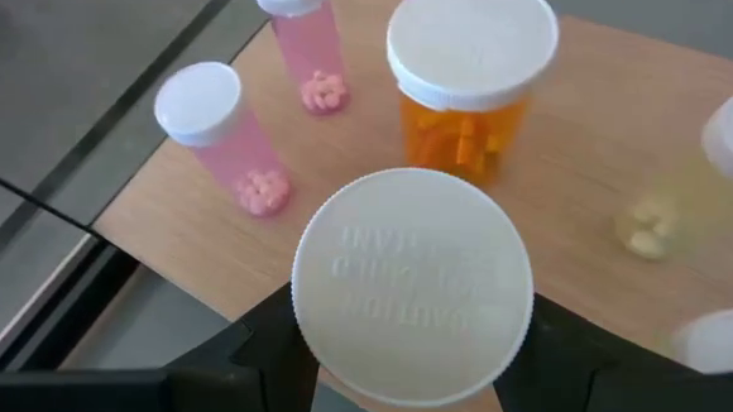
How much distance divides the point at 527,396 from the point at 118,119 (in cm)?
166.3

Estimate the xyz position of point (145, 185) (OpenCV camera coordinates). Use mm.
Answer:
(-98, -9, 181)

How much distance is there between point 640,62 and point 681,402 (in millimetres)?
180

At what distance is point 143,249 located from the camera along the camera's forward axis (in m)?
0.167

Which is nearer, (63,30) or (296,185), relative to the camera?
(296,185)

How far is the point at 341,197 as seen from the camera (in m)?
0.084

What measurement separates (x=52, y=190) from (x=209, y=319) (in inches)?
58.75

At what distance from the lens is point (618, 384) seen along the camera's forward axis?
53 millimetres

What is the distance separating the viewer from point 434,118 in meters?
0.119

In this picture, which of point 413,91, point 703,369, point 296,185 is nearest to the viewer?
point 703,369

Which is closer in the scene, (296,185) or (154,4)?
(296,185)

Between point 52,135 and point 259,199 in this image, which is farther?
point 52,135

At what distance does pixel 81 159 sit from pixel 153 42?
1.762 feet

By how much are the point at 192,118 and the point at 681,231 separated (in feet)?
0.498

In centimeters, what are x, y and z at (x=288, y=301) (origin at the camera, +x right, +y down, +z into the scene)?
(-1.6, 1.9, 8.2)

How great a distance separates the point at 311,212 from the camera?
16.6 centimetres

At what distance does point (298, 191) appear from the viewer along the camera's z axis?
0.171 meters

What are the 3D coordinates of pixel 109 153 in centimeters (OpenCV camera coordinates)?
(-87.0, -17.7, 136.9)

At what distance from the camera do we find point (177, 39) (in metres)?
1.562

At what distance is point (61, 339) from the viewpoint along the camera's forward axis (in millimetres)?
193

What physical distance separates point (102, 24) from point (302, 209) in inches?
77.27

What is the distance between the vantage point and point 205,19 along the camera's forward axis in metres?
1.593

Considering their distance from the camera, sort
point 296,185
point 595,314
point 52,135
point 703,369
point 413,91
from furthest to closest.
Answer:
1. point 52,135
2. point 296,185
3. point 595,314
4. point 413,91
5. point 703,369
